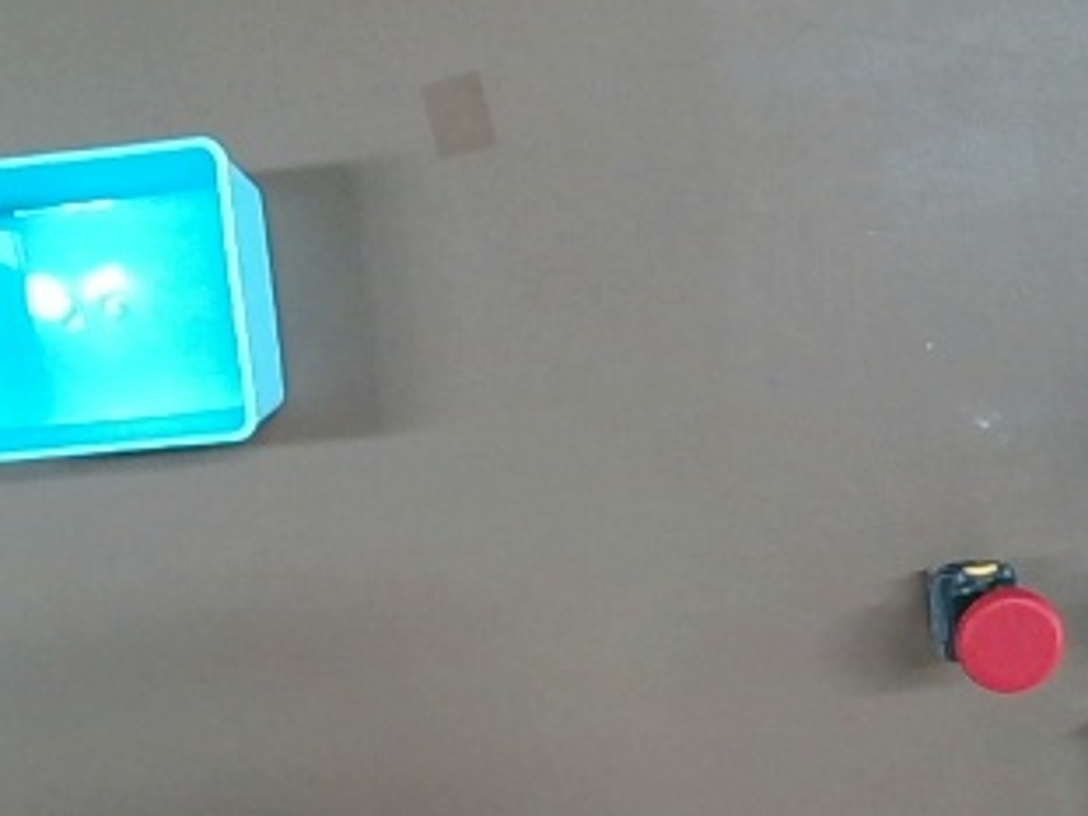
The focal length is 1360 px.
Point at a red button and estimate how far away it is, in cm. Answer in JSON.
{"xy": [1016, 632], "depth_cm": 49.0}
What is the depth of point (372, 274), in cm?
55.5
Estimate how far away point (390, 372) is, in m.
0.561
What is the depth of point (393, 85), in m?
0.543
